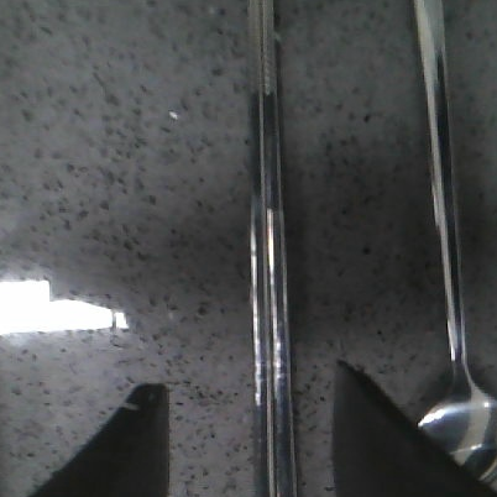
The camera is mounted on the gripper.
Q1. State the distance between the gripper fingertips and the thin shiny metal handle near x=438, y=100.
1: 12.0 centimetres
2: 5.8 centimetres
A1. 1

